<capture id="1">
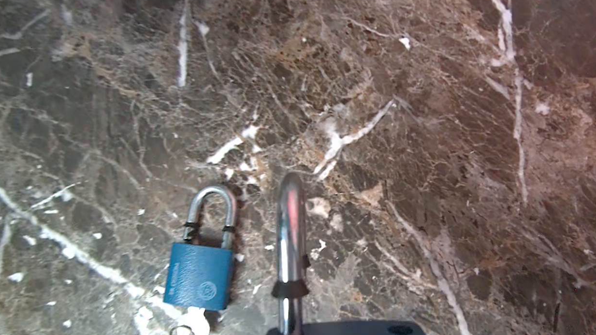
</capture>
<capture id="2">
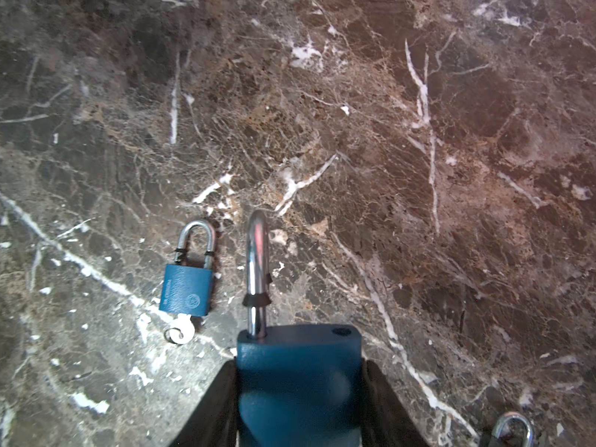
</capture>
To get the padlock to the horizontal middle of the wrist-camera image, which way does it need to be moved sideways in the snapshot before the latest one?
right
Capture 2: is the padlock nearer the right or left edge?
left
